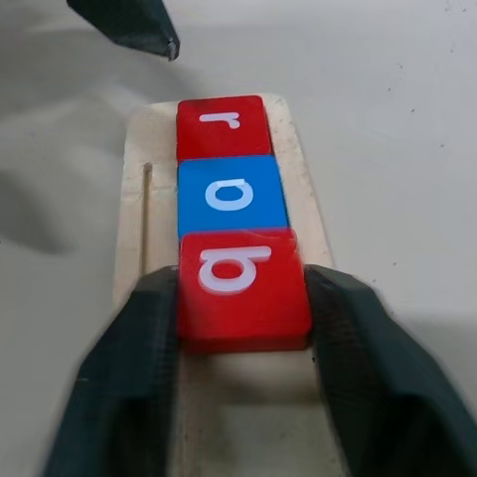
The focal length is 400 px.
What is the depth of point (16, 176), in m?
0.143
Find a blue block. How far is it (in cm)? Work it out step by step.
Pixel: (229, 193)
Edges: (178, 200), (281, 188)
Apparent size = √((281 - 178)² + (200 - 188)²) = 104 px
Actual size ≈ 3.1 cm
Distance = focal length · actual size / apparent size = 400 · 3.1 / 104 = 11.9 cm
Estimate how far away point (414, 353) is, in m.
0.063
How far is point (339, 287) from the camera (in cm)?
7.9
